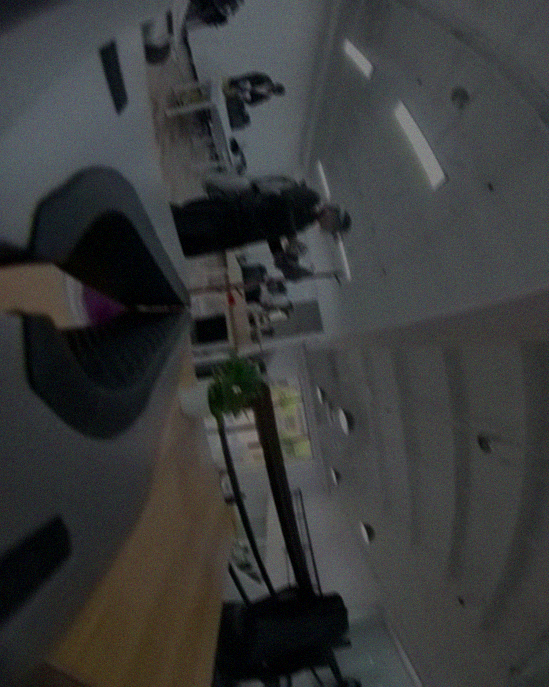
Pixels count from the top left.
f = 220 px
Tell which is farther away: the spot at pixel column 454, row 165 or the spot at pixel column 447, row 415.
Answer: the spot at pixel column 447, row 415
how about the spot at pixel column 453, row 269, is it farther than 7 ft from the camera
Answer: yes
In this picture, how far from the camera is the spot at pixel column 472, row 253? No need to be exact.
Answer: approx. 7 ft
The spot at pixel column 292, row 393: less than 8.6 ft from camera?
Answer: no
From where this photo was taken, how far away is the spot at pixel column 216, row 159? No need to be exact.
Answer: approx. 13 ft
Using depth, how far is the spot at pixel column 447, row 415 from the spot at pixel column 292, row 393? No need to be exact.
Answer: approx. 14 ft
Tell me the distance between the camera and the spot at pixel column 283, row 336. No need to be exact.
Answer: approx. 19 ft
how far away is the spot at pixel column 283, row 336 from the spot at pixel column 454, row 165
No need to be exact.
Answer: approx. 17 ft
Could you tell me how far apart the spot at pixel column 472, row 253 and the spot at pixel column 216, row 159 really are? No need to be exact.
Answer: approx. 18 ft
